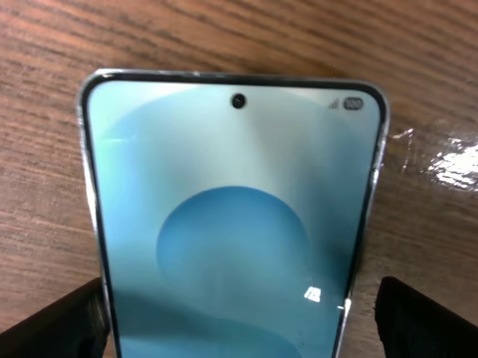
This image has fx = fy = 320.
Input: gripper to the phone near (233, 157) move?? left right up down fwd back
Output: 3 mm to the left, then 43 mm up, then 1 mm forward
